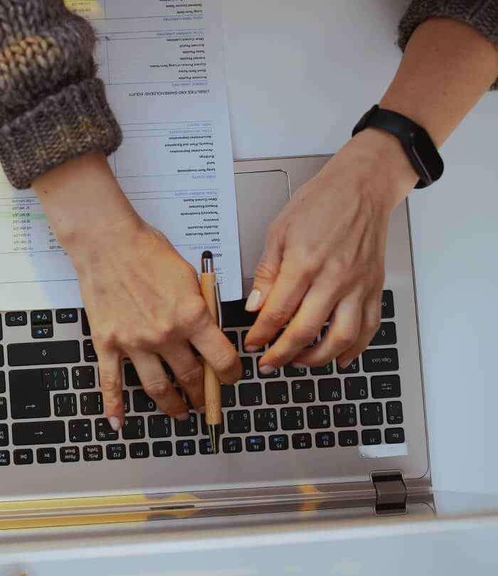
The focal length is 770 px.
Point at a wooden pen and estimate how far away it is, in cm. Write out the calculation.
Pixel: (208, 368)
Opposite edges: (208, 250), (215, 452)
Size in pixels = sqrt((215 - 208)^2 + (452 - 250)^2) = 202 px
Actual size ≈ 13.8 cm
Distance from the camera = focal length * actual size / size in pixels = 770 * 13.8 / 202 = 52.6 cm
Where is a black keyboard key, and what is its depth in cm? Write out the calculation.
Pixel: (44, 353)
Opposite edges: (7, 355), (79, 351)
Size in pixels = sqrt((79 - 7)^2 + (355 - 351)^2) = 72 px
Actual size ≈ 5.1 cm
Distance from the camera = focal length * actual size / size in pixels = 770 * 5.1 / 72 = 54.5 cm
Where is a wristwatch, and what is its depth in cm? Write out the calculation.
Pixel: (408, 141)
Opposite edges: (371, 108), (442, 173)
Size in pixels = sqrt((442 - 371)^2 + (173 - 108)^2) = 96 px
Actual size ≈ 6.5 cm
Distance from the camera = focal length * actual size / size in pixels = 770 * 6.5 / 96 = 52.1 cm
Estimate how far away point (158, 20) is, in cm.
58.2
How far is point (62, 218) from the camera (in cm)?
50.3
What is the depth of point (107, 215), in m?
0.501
